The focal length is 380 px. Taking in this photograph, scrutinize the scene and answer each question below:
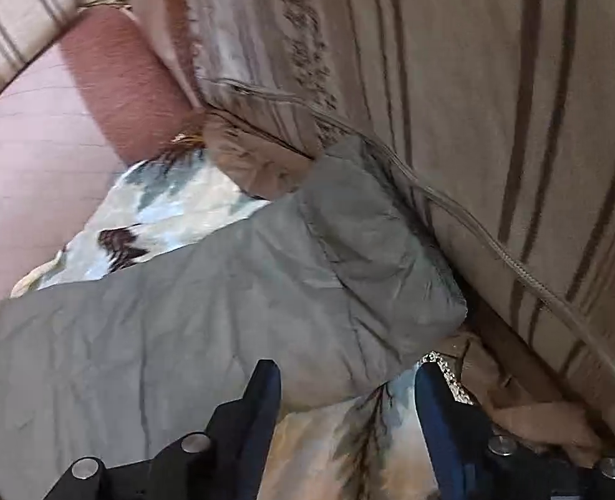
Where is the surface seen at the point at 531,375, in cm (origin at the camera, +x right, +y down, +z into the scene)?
(12.2, 6.9, 17.7)

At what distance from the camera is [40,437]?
0.697ft

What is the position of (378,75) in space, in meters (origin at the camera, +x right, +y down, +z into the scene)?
(0.035, -0.092, 0.184)

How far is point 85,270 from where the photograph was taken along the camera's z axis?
410 millimetres

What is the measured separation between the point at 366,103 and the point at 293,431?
0.659 feet

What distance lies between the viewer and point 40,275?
0.452 metres

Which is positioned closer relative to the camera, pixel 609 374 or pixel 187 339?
pixel 609 374

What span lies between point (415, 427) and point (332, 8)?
24.1cm

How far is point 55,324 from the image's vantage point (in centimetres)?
27.0

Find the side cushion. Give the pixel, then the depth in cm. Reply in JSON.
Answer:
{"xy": [539, 58], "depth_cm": 9.4}

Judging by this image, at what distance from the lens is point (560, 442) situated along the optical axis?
0.436 feet

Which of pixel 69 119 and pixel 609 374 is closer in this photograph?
pixel 609 374

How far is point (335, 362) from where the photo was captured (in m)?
0.233

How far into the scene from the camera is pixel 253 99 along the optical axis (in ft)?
1.132

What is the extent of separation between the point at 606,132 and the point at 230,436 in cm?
13.2

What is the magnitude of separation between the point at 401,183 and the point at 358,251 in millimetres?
50

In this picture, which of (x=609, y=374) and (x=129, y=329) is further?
(x=129, y=329)

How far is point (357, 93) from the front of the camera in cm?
21.0
